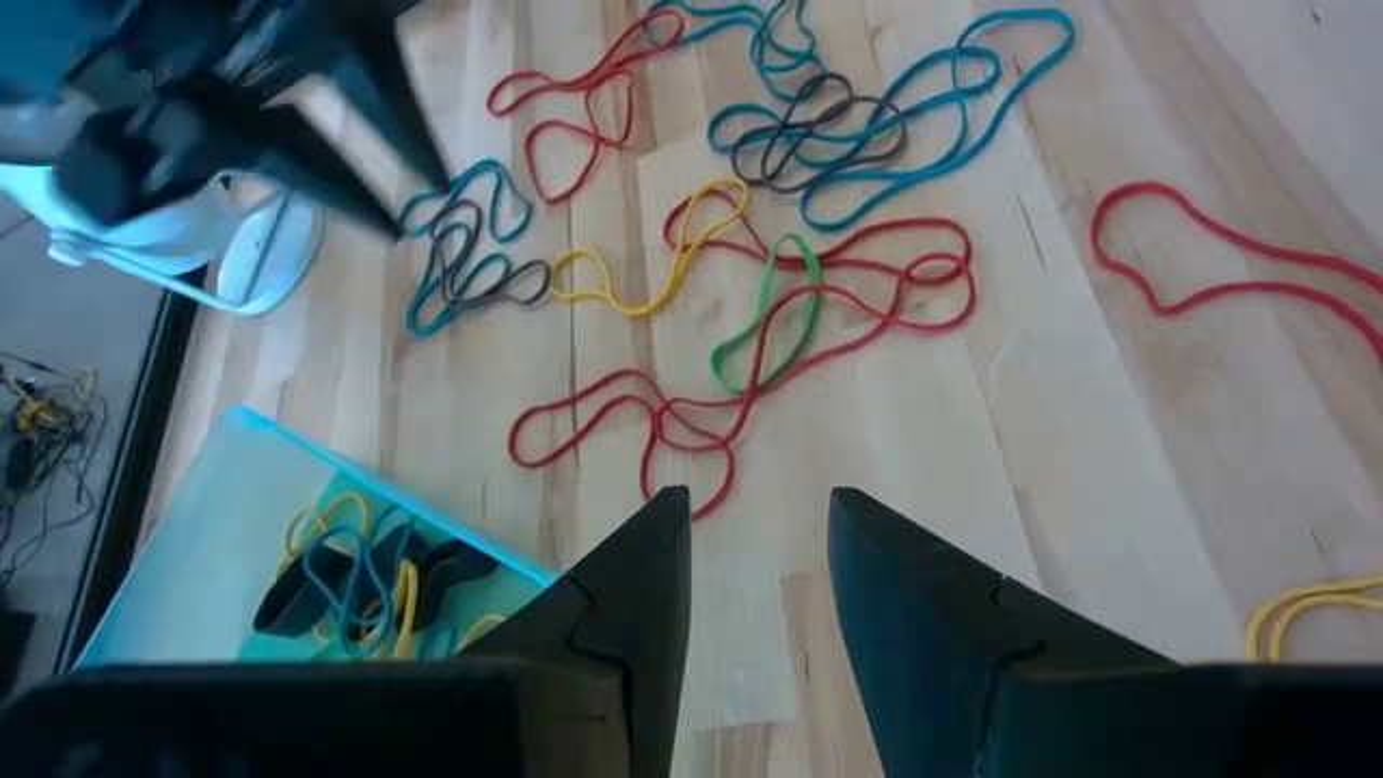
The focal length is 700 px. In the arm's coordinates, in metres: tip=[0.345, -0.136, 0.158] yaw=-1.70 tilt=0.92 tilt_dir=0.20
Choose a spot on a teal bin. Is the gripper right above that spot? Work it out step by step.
Teal bin: at (266, 476)
Where the gripper would land: (907, 656)
Offset right in the image ~ -0.321 m
Offset up in the image ~ 0.108 m
Image right, in the arm's axes = (cos(yaw), sin(yaw)) = (cos(-1.70), sin(-1.70)) = (-0.129, -0.992)
Image up, in the arm's axes = (-sin(yaw), cos(yaw)) = (0.992, -0.129)
Move = offset right * image right + offset up * image up = -0.321 * (-0.129, -0.992) + 0.108 * (0.992, -0.129) = (0.149, 0.304) m
Target = tip + move = (0.345, -0.136) + (0.149, 0.304) = (0.494, 0.168) m
Length of the move = sqrt(0.149**2 + 0.304**2) = 0.339 m
Lined up (within 0.02 m)? 0.339 >= 0.02, so no
